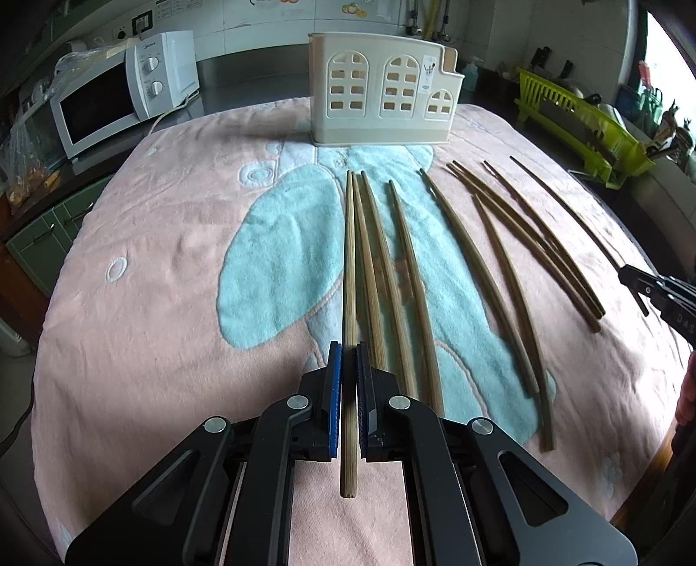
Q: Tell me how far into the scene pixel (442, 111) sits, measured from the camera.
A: 28.5 cm
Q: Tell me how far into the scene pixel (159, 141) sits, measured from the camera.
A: 33.2 cm
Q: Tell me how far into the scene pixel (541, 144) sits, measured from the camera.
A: 48.7 cm
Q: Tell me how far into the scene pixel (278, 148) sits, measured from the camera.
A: 28.7 cm
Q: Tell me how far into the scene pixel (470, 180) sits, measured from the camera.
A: 25.8 cm
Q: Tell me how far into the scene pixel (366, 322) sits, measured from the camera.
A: 15.9 cm
